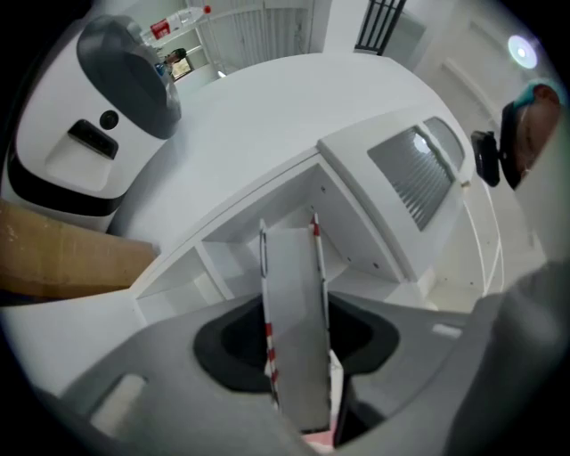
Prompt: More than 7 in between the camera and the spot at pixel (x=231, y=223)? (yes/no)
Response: Yes

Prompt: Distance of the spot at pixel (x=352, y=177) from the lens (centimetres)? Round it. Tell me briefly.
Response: In camera coordinates, the spot at pixel (x=352, y=177) has a depth of 21 cm.

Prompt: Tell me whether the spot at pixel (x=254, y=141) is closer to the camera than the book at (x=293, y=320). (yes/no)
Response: No

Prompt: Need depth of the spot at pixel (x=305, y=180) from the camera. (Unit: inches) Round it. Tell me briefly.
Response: The depth of the spot at pixel (x=305, y=180) is 10 in.

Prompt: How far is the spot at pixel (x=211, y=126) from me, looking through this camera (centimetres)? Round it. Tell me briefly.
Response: From the lens, the spot at pixel (x=211, y=126) is about 49 cm away.

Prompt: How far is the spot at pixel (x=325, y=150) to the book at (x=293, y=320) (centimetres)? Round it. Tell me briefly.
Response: The 3D distance between the spot at pixel (x=325, y=150) and the book at (x=293, y=320) comes to 25 cm.

